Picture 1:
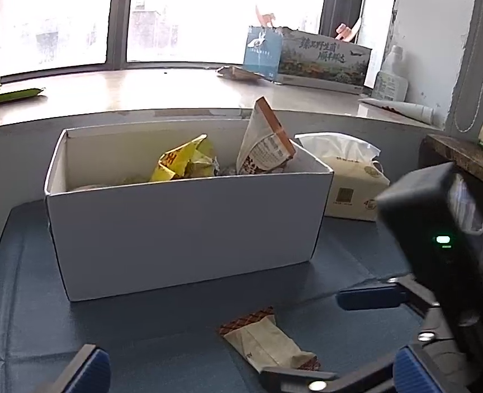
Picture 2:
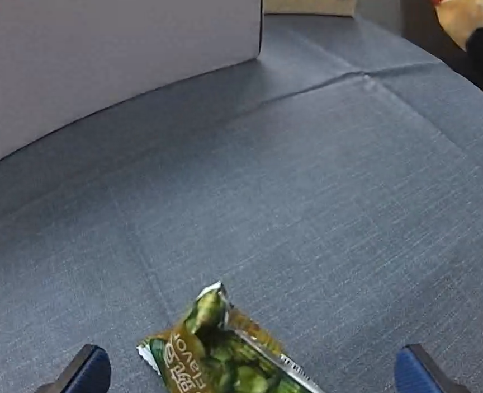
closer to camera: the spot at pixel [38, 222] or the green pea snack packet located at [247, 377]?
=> green pea snack packet located at [247, 377]
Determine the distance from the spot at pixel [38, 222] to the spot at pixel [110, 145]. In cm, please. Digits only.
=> 6.7
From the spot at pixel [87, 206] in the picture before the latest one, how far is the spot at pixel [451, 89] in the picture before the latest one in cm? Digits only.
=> 84.5
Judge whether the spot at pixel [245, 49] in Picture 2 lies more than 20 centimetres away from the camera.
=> yes
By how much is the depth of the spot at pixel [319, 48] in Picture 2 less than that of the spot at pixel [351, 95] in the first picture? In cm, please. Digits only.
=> 66.3
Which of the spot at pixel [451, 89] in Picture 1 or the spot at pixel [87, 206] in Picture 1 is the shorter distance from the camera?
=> spot at pixel [87, 206] in Picture 1
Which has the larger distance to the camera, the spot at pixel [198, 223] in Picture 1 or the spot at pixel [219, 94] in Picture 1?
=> spot at pixel [219, 94] in Picture 1
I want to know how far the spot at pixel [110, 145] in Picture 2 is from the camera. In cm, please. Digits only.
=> 20.8
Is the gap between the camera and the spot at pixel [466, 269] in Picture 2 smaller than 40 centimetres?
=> yes
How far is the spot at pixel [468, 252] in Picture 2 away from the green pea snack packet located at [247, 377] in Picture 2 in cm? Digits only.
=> 14.1
